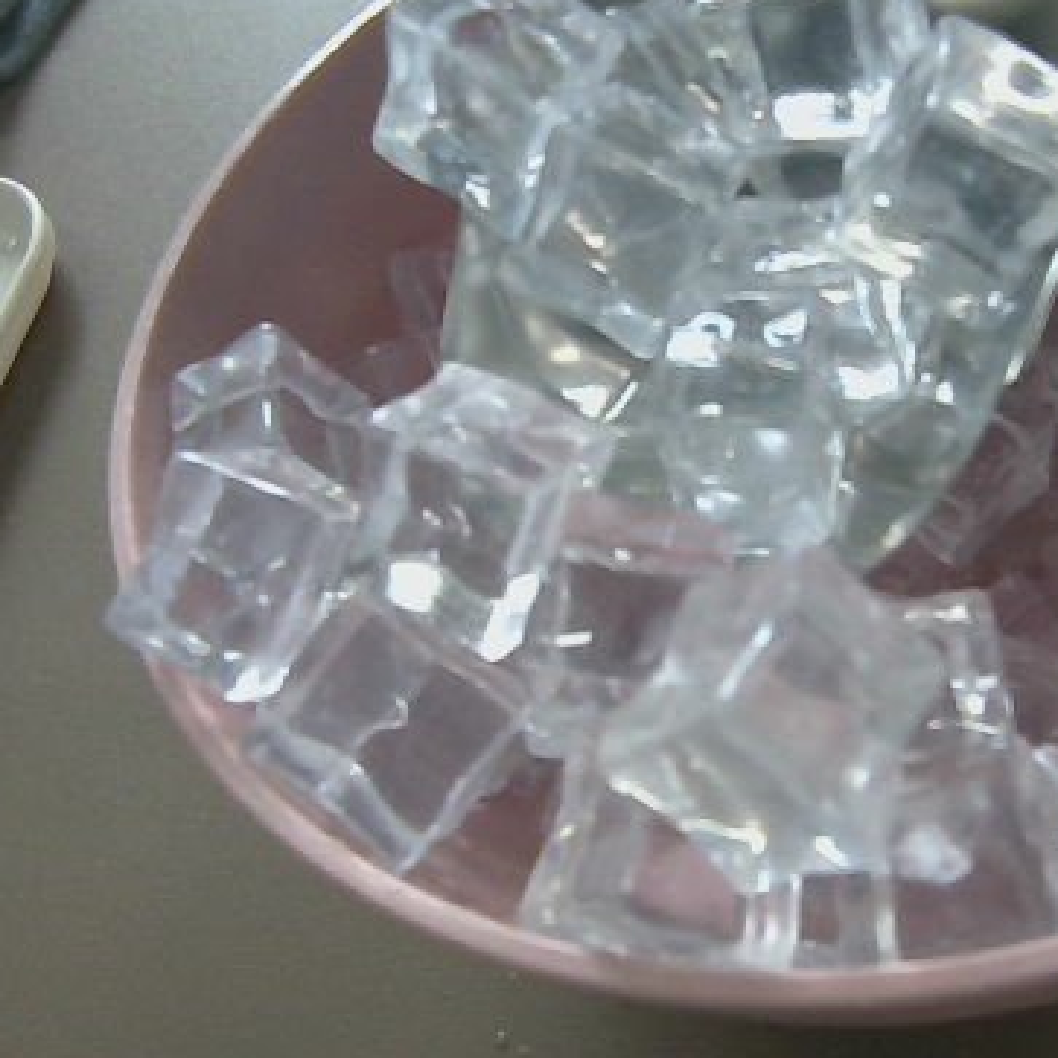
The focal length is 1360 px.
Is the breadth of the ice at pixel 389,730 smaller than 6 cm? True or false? true
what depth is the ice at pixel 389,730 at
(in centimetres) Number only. 15.9
